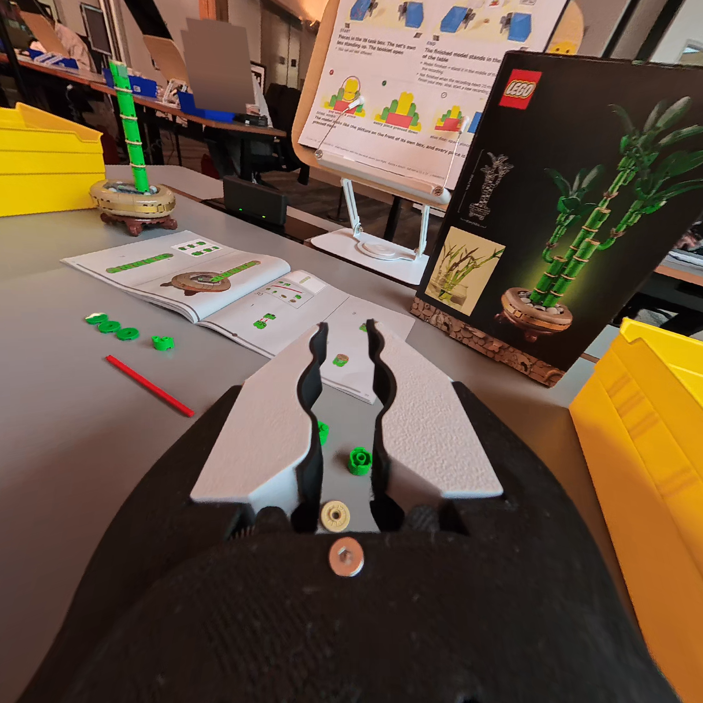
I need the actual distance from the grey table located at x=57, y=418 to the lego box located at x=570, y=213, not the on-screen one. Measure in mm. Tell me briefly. Around 431 millimeters, point to point.
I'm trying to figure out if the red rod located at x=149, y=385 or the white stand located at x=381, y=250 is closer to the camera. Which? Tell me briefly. The red rod, by the look of it.
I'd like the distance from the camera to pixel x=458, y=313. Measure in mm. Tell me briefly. Roughly 361 millimeters.
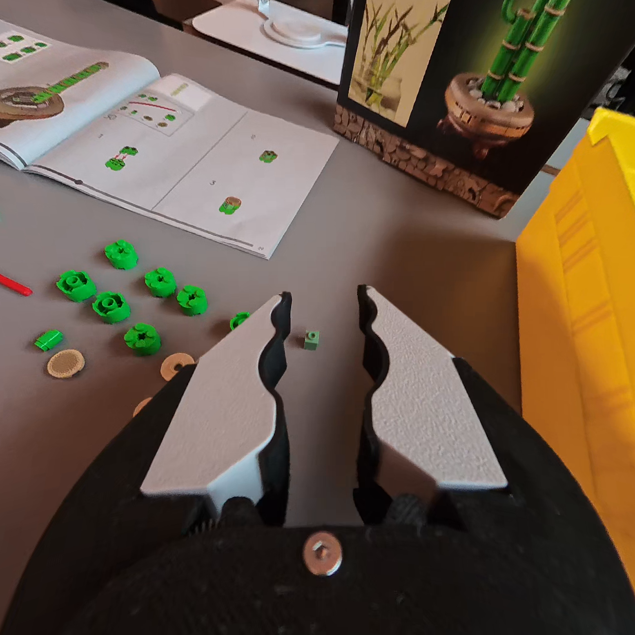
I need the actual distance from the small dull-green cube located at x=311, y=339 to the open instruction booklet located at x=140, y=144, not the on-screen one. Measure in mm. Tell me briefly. Around 228 millimeters, point to point.
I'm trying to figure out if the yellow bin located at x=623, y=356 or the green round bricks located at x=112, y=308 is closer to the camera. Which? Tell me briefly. The yellow bin, by the look of it.
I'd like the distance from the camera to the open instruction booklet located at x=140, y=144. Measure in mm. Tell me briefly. Roughly 281 millimeters.
